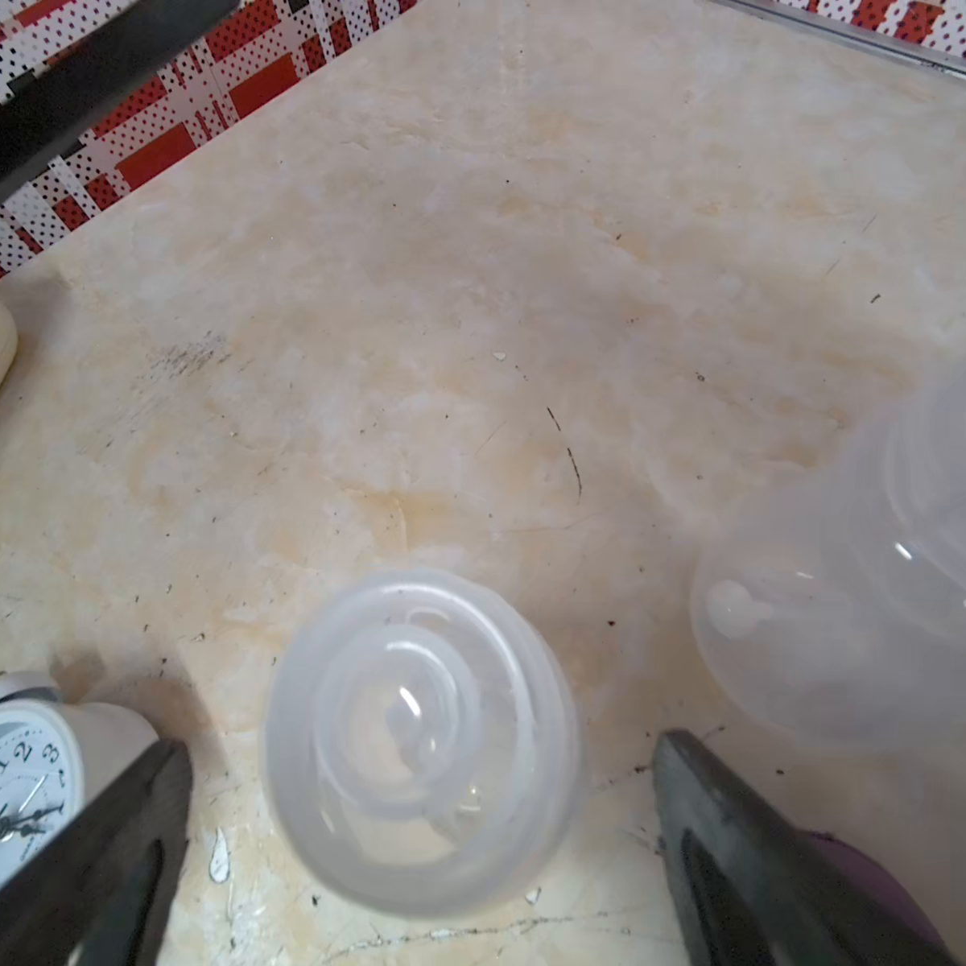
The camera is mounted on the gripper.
Q: In gripper terms, how much left/right and up/down until the tool tip points at the bottle at x=964, y=565? Round it. Reply in plain English.
A: 10cm to the right and 3cm up to line up with the bottle at x=964, y=565.
Q: Which way to the small white alarm clock at x=30, y=759 from the tool tip, left or right? Reply in plain English.
A: For the small white alarm clock at x=30, y=759, it's left.
Q: Tell me the distance from the viewpoint to the small white alarm clock at x=30, y=759. Round it. Reply in plain English.
A: Around 20cm.
Q: Robot, how far forward along the approach axis is the bottle at x=964, y=565 from your fingertips? Round it. Reply in plain English.
A: Around 2cm forward.
